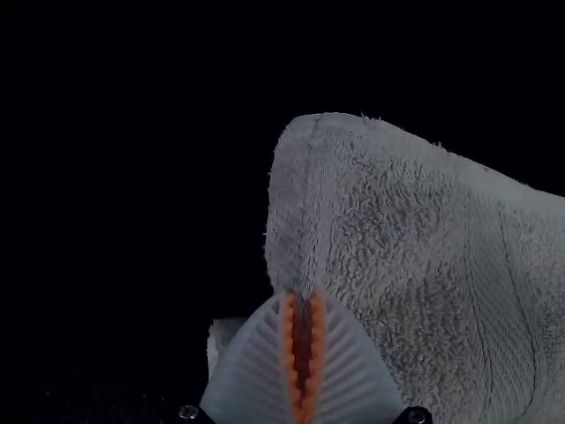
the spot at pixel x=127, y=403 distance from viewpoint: 177 millimetres
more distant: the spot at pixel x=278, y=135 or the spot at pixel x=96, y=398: The spot at pixel x=278, y=135
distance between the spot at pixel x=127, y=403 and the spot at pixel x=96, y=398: 15 millimetres
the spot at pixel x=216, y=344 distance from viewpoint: 185 millimetres
